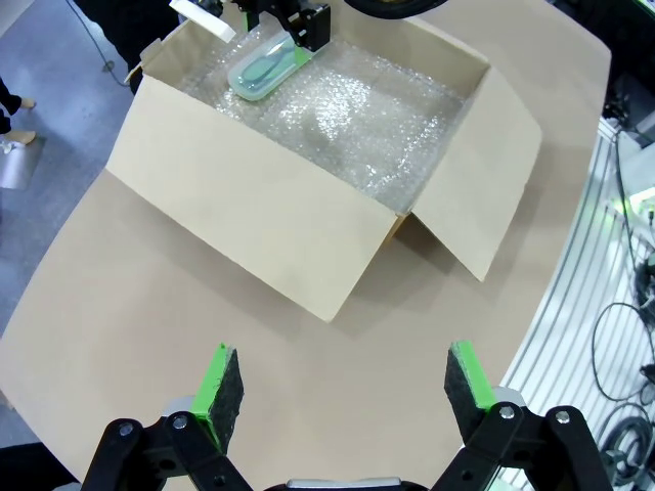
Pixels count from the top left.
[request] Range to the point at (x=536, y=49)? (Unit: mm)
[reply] 535 mm
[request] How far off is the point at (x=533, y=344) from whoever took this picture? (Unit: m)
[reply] 0.542 m
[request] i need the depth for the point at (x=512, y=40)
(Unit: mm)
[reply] 535 mm
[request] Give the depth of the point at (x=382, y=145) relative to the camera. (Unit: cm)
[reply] 45.3 cm
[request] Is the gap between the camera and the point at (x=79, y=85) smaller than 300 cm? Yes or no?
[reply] Yes
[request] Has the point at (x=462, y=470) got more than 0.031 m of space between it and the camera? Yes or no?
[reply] Yes
